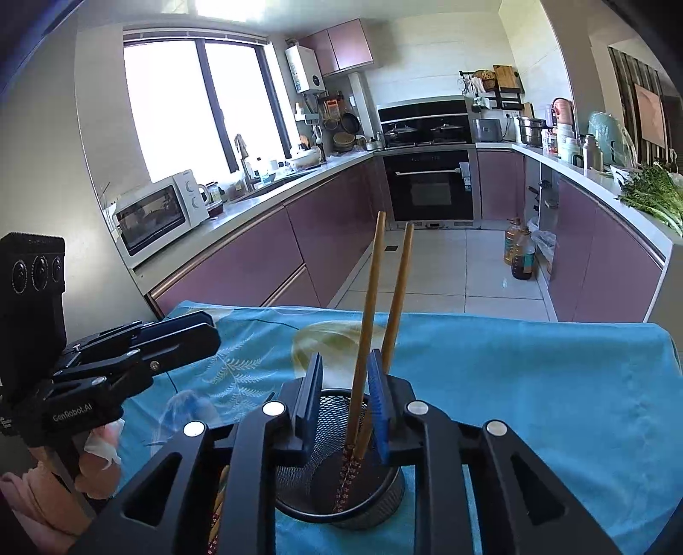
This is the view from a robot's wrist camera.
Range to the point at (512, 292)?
136.3 cm
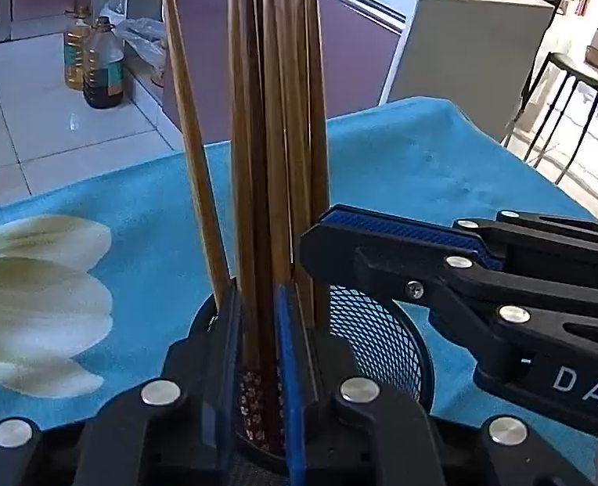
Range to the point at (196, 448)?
7.2 cm
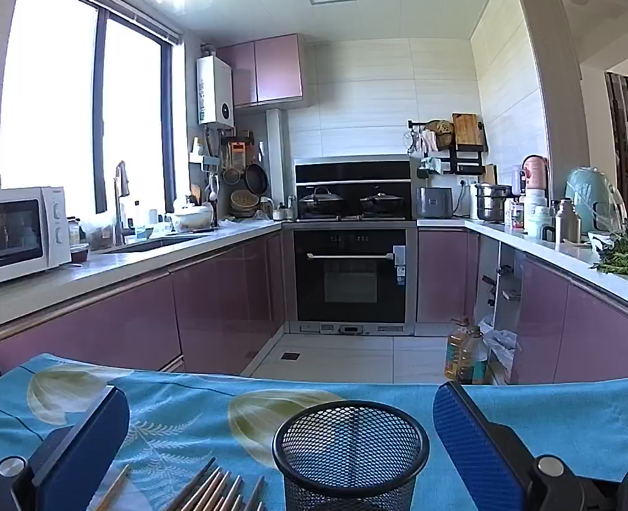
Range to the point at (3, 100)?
102.8 cm
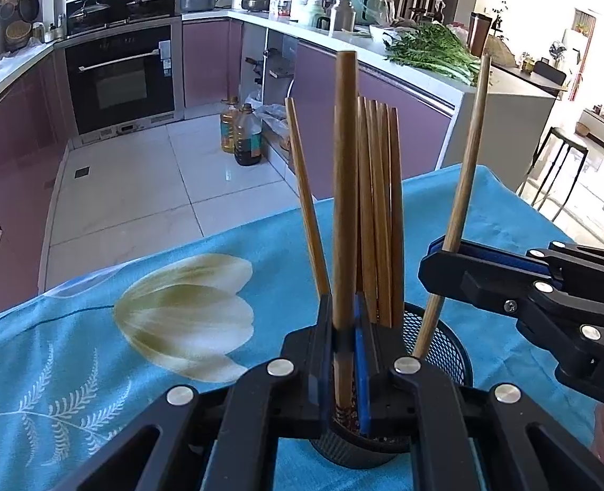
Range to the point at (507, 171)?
88.8 cm
